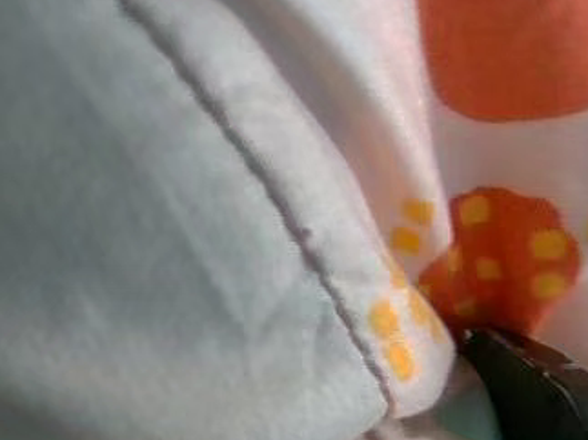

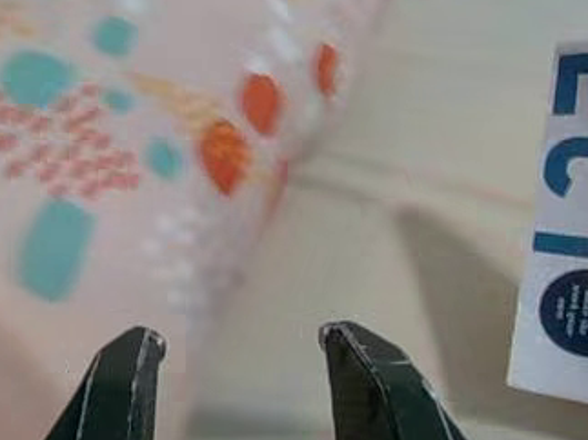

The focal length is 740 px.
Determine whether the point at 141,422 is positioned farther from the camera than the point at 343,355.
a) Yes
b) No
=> b) No
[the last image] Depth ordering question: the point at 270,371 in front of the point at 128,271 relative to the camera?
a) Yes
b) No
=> b) No
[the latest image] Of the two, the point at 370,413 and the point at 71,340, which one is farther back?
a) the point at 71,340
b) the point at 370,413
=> a) the point at 71,340
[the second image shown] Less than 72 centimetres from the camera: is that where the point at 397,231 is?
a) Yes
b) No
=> a) Yes
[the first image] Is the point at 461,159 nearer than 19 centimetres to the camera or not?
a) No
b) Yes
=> b) Yes
